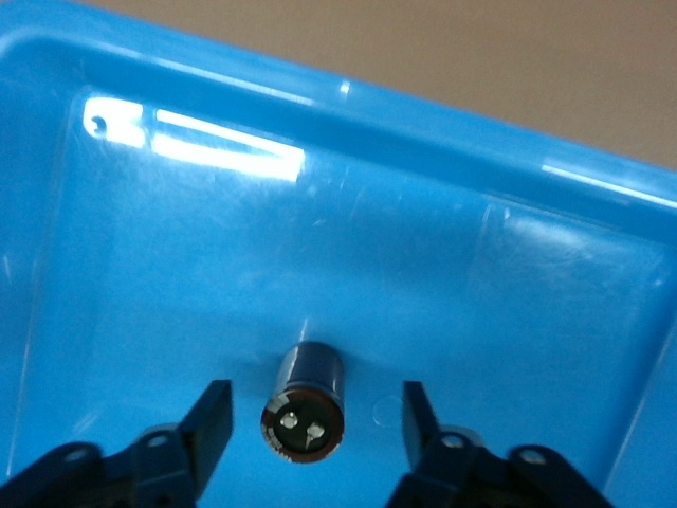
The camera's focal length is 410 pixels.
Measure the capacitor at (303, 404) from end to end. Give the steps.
Actual span ~ 5.2 cm
Edge pixels: (303, 342), (303, 463)
Apparent span = 463 - 342 = 121 px
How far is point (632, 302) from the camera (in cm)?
18.8
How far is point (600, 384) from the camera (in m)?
0.194
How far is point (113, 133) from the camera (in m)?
0.177
